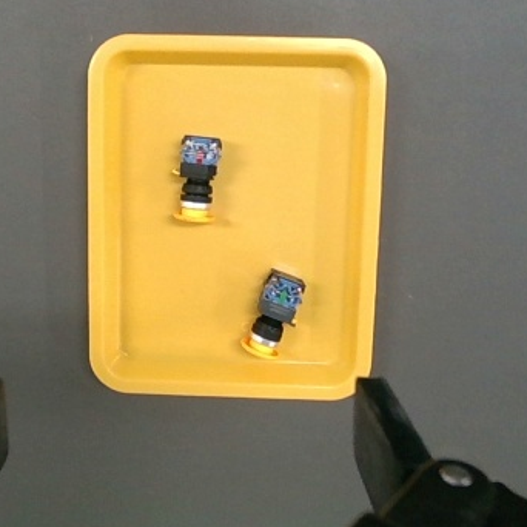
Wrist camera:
Ignore everything else; how wide is the yellow tray, in cm?
=> 26.3
Give the depth of the yellow tray relative to the camera. Measure in cm.
=> 55.5
